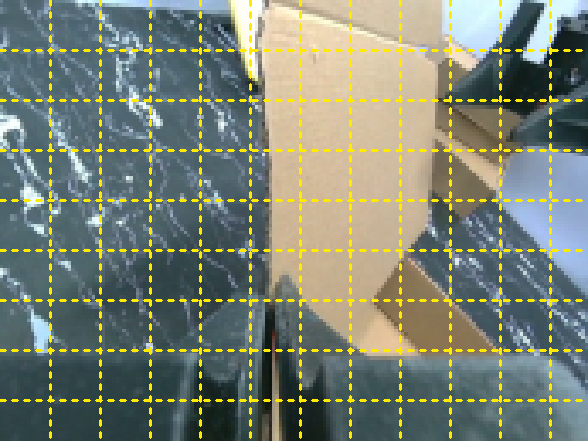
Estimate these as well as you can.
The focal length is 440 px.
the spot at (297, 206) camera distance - 6 inches.
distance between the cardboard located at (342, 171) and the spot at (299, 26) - 3 inches.
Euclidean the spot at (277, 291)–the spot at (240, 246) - 11 inches.
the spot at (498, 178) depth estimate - 26 inches.
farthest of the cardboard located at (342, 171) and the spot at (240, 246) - The spot at (240, 246).
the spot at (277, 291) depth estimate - 5 inches.
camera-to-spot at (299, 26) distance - 6 inches.
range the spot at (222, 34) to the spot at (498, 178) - 18 inches.
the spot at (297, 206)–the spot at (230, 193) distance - 11 inches.
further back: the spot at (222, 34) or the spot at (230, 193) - The spot at (222, 34).
